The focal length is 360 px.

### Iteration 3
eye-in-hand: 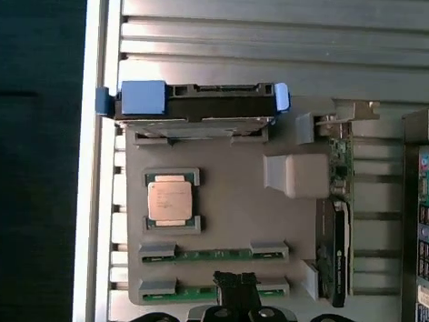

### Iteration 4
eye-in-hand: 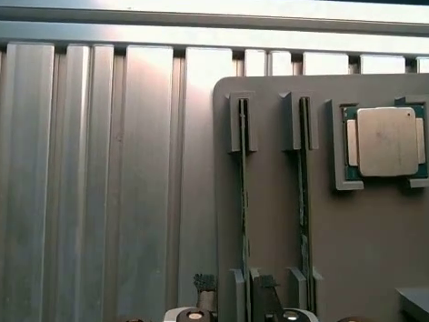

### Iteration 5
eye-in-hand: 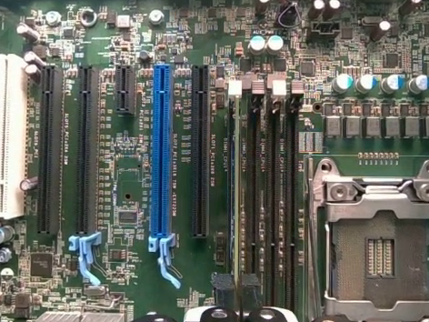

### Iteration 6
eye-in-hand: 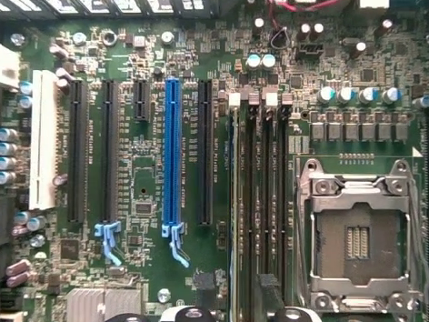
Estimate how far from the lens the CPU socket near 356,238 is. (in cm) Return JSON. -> {"answer_cm": 22.4}
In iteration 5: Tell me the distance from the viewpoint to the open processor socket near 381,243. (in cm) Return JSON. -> {"answer_cm": 19.0}
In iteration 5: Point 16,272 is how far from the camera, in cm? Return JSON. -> {"answer_cm": 20.1}
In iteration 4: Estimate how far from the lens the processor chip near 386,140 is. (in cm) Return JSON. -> {"answer_cm": 21.9}
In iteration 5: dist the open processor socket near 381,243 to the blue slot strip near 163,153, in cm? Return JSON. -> {"answer_cm": 12.5}
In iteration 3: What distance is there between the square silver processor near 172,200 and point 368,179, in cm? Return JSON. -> {"answer_cm": 20.8}
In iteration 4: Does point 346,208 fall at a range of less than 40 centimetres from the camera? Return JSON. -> {"answer": true}
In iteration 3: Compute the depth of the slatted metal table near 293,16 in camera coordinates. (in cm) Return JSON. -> {"answer_cm": 38.0}
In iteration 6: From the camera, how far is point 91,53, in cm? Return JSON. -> {"answer_cm": 23.4}
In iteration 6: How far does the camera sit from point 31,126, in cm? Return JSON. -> {"answer_cm": 23.3}
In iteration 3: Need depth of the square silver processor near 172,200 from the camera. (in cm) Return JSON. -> {"answer_cm": 35.4}
